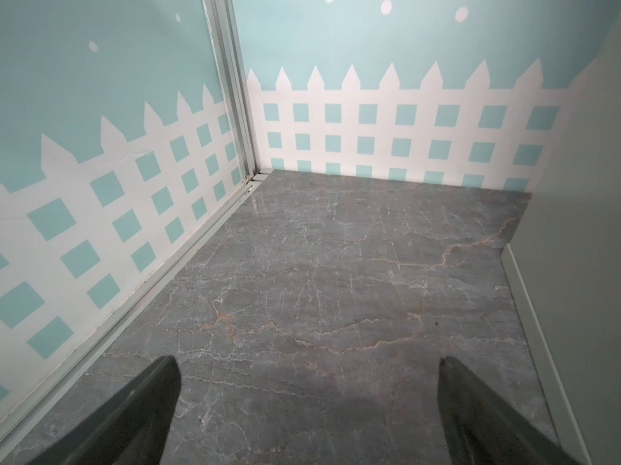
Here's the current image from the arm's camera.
Of the point at (297, 352) and the point at (99, 57), the one farther from the camera is the point at (99, 57).
The distance between the camera and the point at (340, 42) comes out to 39.1 centimetres.
The range offset of the point at (307, 213) beyond the point at (466, 242) is 6.8 centimetres.
